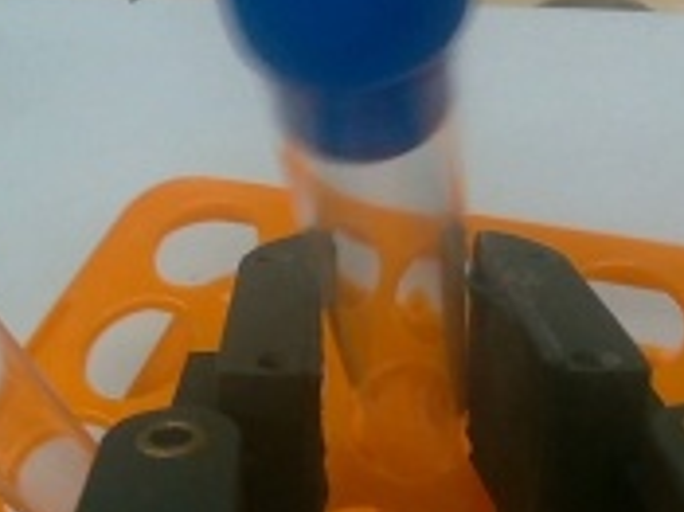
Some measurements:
Query: So how far away from us is point <181, 424> in this picture (metres)? Return JSON.
Result: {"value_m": 0.074}
Query: Point <56, 334> is how far from the camera (metres)? Return JSON.
Result: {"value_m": 0.136}
Query: How far is point <611, 334> away from point <549, 427> (metres)? Return JSON.
Result: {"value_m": 0.011}
